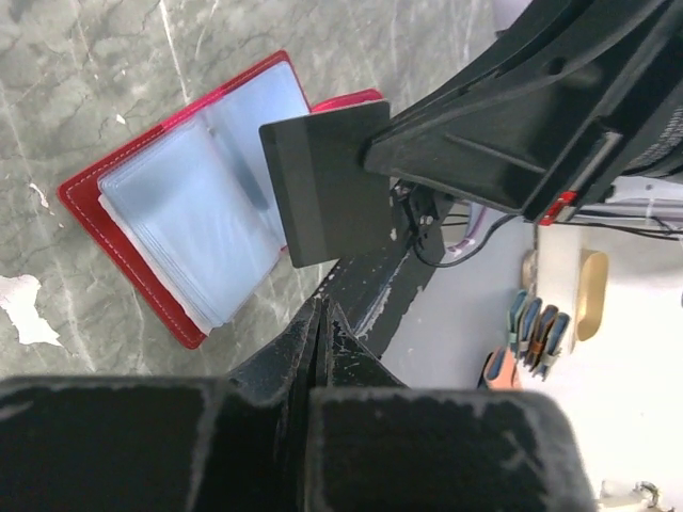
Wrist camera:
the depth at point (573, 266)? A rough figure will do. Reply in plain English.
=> 32 inches.
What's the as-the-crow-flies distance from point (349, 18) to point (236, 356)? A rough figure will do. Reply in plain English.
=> Roughly 10 inches.
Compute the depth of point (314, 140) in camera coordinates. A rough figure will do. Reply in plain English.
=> Estimated at 7 inches.
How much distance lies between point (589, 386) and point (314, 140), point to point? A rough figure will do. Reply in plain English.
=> I'd say 55 inches.
